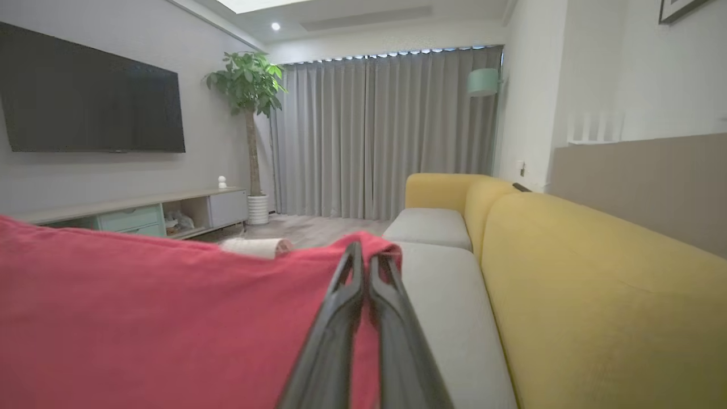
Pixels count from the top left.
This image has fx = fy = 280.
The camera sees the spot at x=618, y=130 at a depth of 4.2 ft.
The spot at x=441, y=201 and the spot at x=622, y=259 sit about 7.6 ft from each other.
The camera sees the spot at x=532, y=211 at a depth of 2.9 ft.
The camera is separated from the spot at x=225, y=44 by 10.0 ft.
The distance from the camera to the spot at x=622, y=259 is 1.4 ft.
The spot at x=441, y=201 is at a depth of 8.8 ft.
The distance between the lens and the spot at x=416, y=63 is 10.6 ft.
